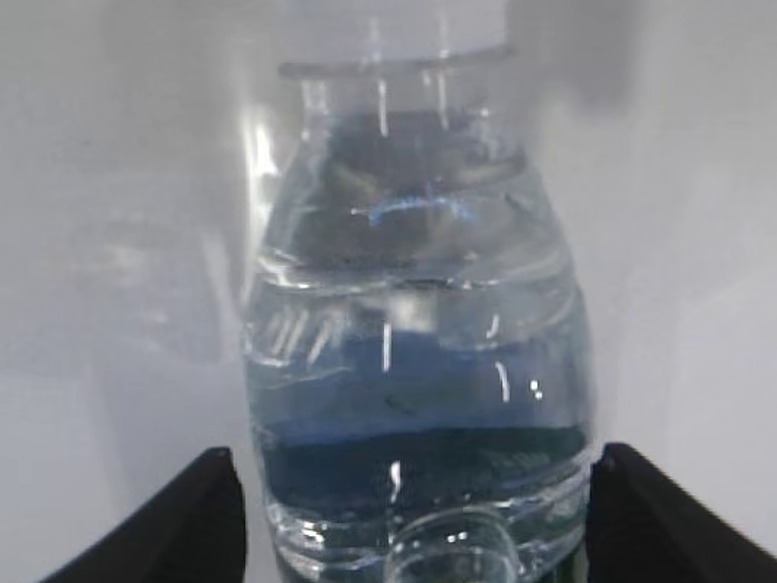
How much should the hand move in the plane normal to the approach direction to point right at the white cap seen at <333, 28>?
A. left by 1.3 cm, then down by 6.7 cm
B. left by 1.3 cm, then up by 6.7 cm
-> B
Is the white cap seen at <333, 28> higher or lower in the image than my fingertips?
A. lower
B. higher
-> B
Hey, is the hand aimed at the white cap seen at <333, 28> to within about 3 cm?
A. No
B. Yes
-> A
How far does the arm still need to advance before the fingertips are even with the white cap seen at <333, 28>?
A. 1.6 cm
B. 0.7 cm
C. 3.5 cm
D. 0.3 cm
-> C
